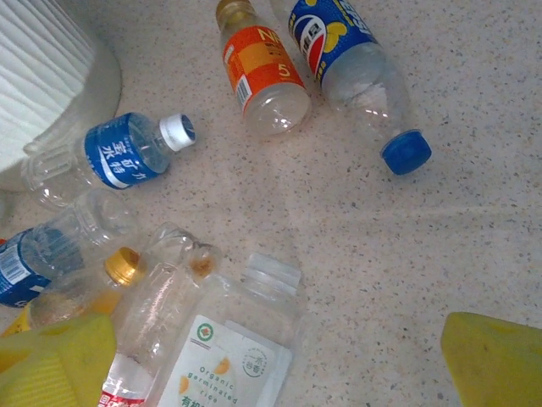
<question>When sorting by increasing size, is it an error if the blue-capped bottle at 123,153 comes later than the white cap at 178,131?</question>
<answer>no</answer>
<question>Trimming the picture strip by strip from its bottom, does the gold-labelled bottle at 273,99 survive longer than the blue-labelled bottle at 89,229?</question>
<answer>yes</answer>
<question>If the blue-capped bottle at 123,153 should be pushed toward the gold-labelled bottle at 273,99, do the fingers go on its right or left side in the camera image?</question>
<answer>left</answer>
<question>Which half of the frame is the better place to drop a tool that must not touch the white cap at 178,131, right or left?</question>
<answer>right</answer>
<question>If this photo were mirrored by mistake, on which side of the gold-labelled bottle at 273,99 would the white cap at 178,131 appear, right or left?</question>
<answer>right</answer>
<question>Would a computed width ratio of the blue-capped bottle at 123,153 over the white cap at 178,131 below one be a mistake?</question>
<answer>yes</answer>
